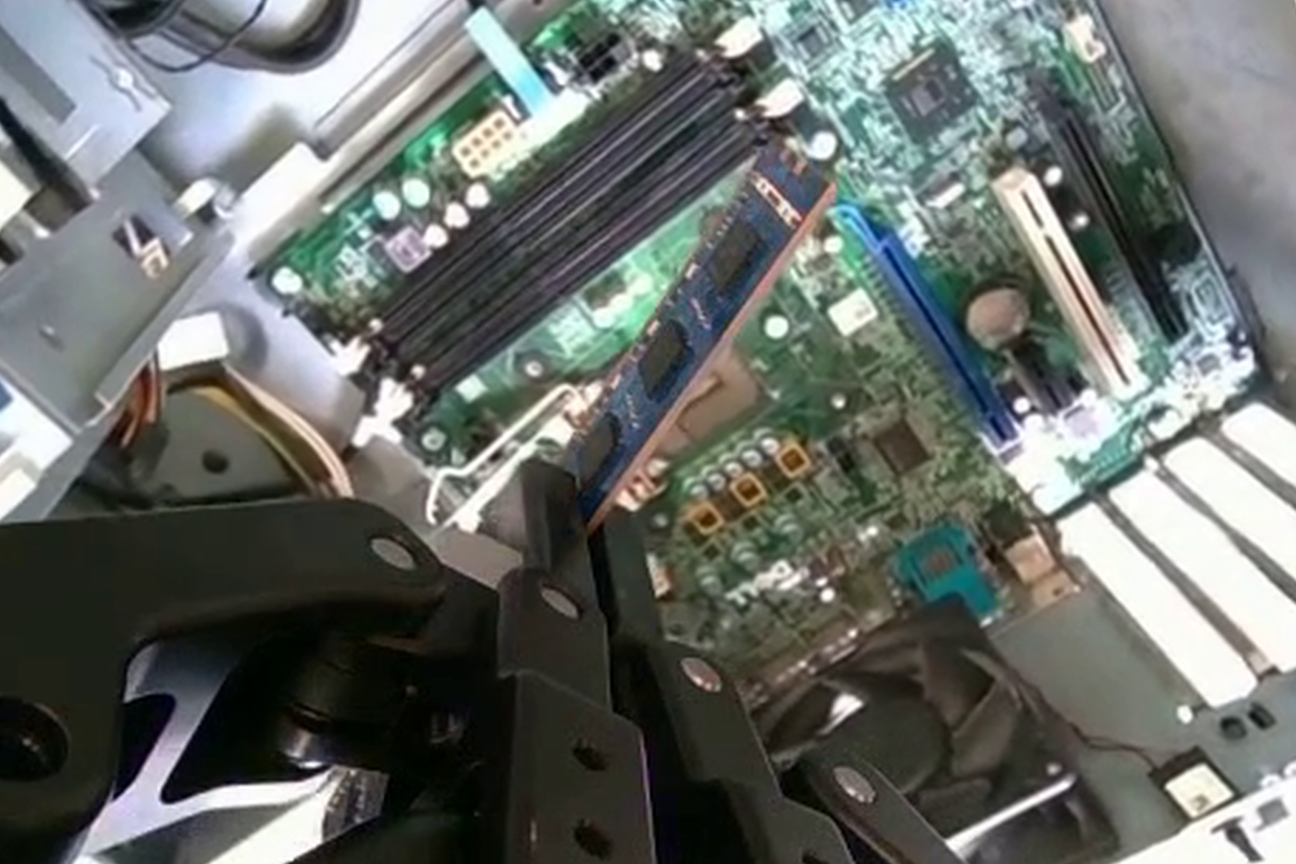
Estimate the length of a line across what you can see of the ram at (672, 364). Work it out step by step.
Physical span ≈ 5.1 cm
Endpoints: (583, 503), (798, 168)
Apparent span = √((798 - 583)² + (503 - 168)²) = 398 px
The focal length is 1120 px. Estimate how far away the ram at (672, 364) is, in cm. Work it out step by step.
Depth = focal length × physical span / apparent span = 1120 × 5.1 / 398 = 14.4 cm
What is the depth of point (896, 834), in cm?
11.1
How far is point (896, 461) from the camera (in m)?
0.393
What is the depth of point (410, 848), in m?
0.082
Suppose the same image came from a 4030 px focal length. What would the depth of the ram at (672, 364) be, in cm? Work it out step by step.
Depth = focal length × physical span / apparent span = 4030 × 5.1 / 398 = 51.6 cm
